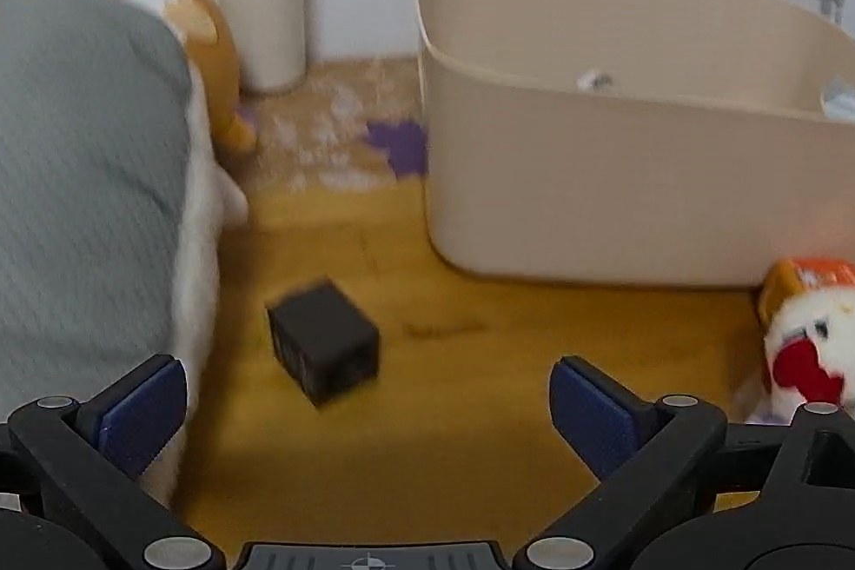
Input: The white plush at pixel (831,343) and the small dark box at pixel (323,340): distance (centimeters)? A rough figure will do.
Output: Straight line: 21 cm.
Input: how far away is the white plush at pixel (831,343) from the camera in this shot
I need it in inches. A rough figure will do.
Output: Around 8 in.
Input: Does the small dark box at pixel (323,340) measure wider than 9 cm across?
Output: No
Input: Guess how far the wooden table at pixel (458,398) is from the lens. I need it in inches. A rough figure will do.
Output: About 11 in.
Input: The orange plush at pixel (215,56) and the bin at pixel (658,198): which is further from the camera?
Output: The orange plush, I'd say.
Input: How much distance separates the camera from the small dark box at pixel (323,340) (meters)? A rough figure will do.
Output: The depth is 0.26 m.
